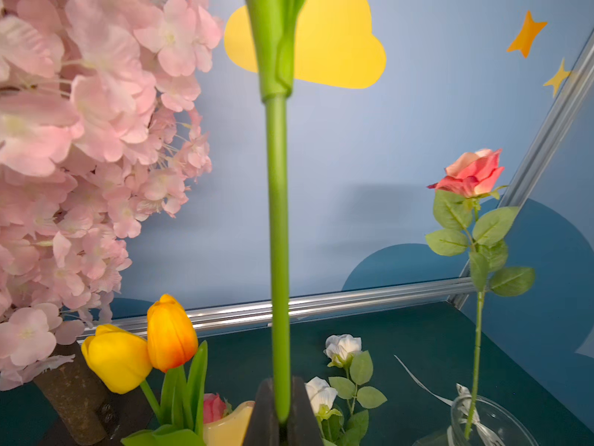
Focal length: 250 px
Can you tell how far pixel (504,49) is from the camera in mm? About 467 mm.
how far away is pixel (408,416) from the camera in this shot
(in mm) About 447 mm.
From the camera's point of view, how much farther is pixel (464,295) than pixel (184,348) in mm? About 580 mm.
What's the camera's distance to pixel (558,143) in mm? About 567 mm.
